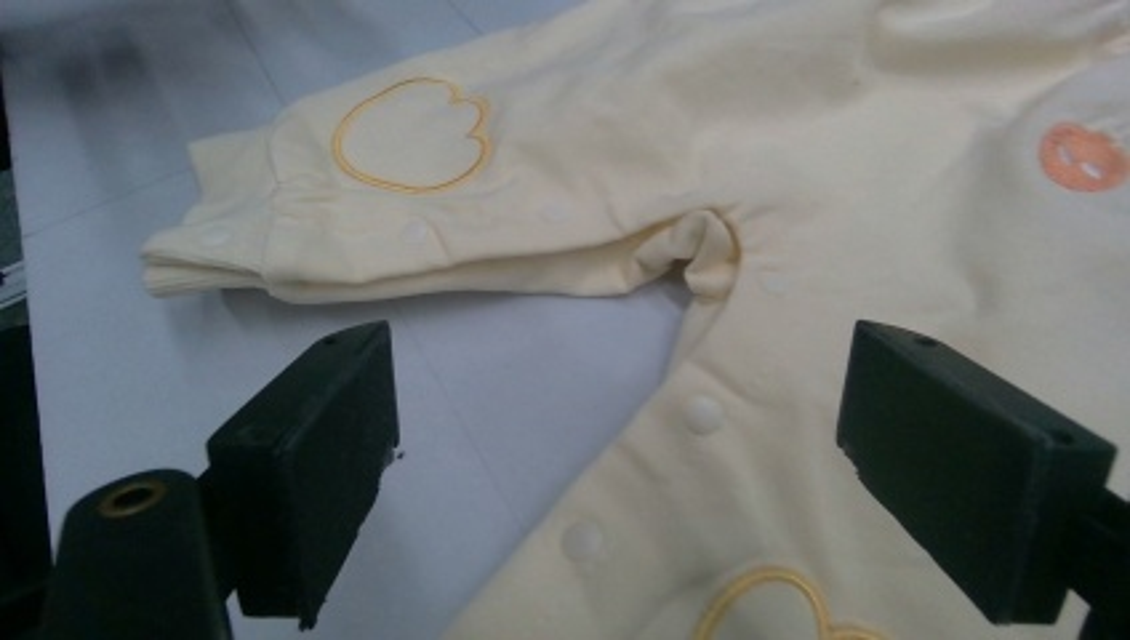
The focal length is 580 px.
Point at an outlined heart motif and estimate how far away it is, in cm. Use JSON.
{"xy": [366, 158], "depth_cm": 20.5}
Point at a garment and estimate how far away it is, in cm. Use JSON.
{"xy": [846, 153], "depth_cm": 19.8}
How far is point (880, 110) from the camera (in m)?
0.21
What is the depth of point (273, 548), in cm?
6.6
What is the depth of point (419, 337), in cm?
18.1
